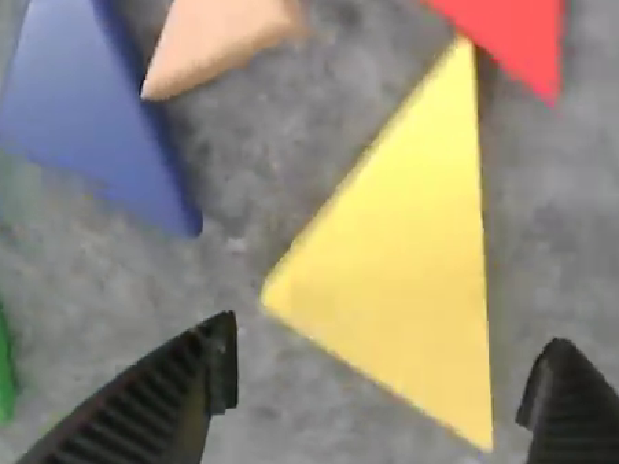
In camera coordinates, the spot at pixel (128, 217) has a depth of 14.1 centimetres.
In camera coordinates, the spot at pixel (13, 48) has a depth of 12.4 centimetres.
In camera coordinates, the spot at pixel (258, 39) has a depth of 11.3 centimetres.
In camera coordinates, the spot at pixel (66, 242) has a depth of 14.4 centimetres.
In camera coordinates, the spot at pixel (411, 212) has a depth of 13.0 centimetres.
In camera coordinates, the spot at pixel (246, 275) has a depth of 14.8 centimetres.
